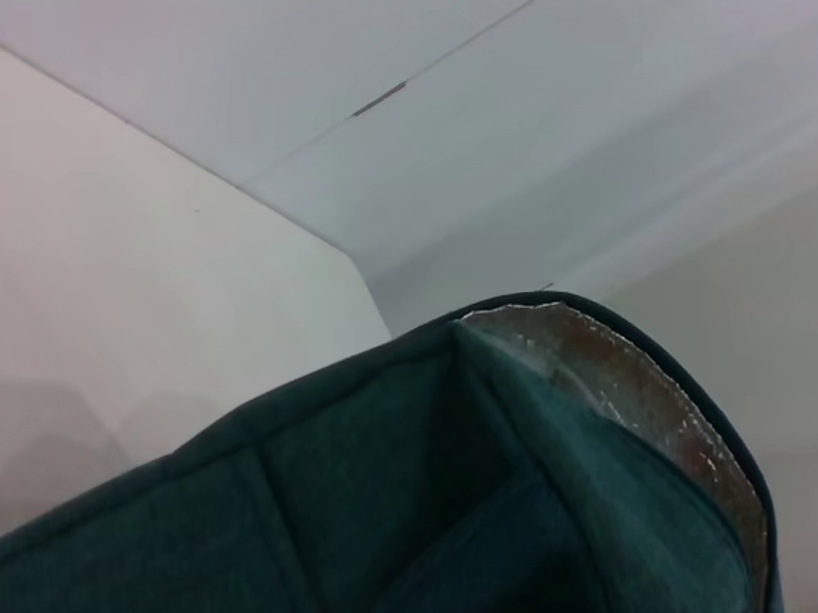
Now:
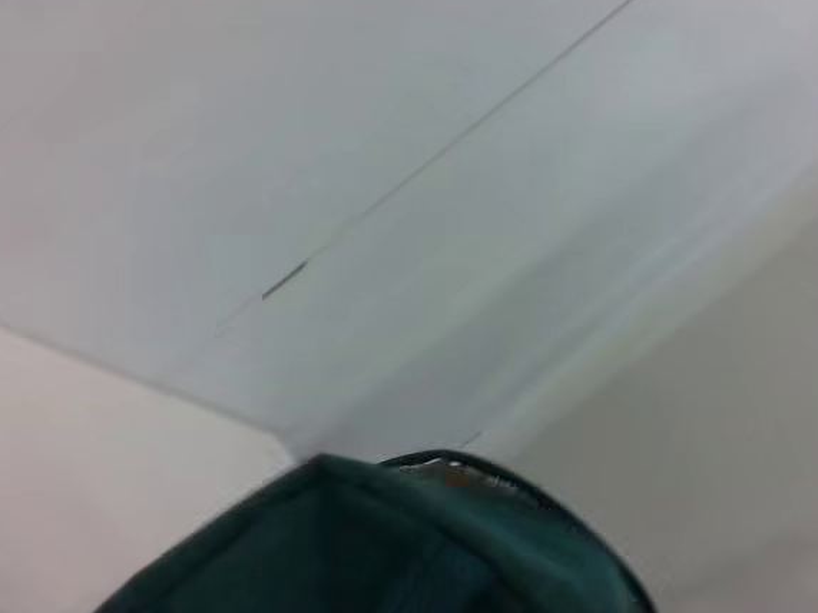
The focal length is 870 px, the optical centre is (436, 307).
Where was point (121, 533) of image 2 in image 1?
[198, 329]
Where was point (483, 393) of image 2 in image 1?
[560, 247]
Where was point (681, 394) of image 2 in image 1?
[761, 278]
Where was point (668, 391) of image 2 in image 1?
[748, 273]
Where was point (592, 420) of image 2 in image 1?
[663, 291]
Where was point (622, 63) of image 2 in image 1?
out of view
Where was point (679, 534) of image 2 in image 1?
[730, 416]
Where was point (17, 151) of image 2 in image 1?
out of view
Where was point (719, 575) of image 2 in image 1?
[763, 460]
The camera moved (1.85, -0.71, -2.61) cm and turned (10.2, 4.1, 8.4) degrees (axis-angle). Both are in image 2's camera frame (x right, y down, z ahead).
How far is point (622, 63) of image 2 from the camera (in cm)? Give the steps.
Same point in image 1: out of view, so can't triangulate
Depth by eye ≈ 68.8 cm
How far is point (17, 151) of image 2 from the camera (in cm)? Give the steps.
Same point in image 1: out of view, so can't triangulate
Depth by eye ≈ 41.6 cm
